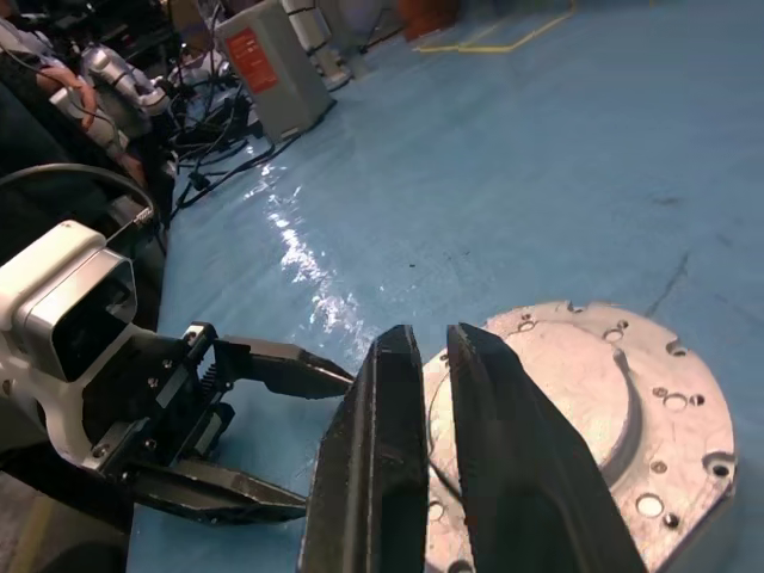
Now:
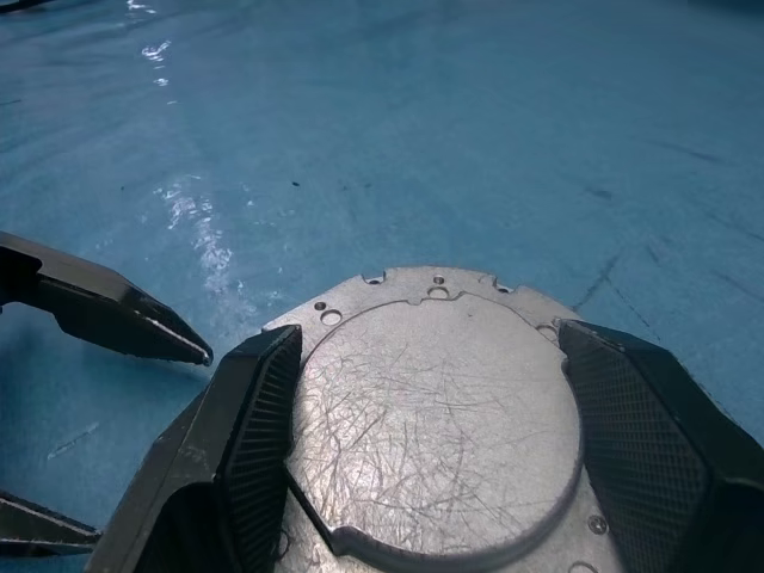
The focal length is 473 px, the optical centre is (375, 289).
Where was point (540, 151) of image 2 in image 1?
[609, 179]
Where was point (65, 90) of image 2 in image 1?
[241, 243]
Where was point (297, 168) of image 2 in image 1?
[412, 253]
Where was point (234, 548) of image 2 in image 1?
on the gripper
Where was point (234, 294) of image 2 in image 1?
hidden
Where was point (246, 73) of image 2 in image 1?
[361, 191]
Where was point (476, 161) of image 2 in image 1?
[554, 206]
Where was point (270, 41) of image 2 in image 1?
[373, 159]
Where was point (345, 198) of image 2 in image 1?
[452, 266]
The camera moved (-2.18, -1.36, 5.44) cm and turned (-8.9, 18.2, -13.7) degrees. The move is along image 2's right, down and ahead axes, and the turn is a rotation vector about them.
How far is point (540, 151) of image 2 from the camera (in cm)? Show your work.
Same point in image 1: (609, 179)
Lens distortion: small
Corrected for the turn = (609, 179) rotated by (8.9, -18.2, 13.7) degrees = (475, 153)
Parallax in x = 475 - 540 = -65 px
Pixels from centre = 475 - 375 = 100 px
Depth = (focal length * move right - pixels from centre * move ahead) / parallax = (473 * (-2.18) - 100 * 5.44) / (-65) = (-1031.14 - 544) / (-65) = -1575.14 / (-65) = 24.2 cm
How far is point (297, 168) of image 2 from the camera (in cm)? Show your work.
Same point in image 1: (412, 253)
Lens distortion: small
Corrected for the turn = (412, 253) rotated by (8.9, -18.2, 13.7) degrees = (277, 168)
Parallax in x = 277 - 297 = -20 px
Pixels from centre = 277 - 375 = -98 px
Depth = (focal length * move right - pixels from centre * move ahead) / parallax = (473 * (-2.18) - (-98) * 5.44) / (-20) = (-1031.14 - (-533.12)) / (-20) = -498.02 / (-20) = 24.9 cm
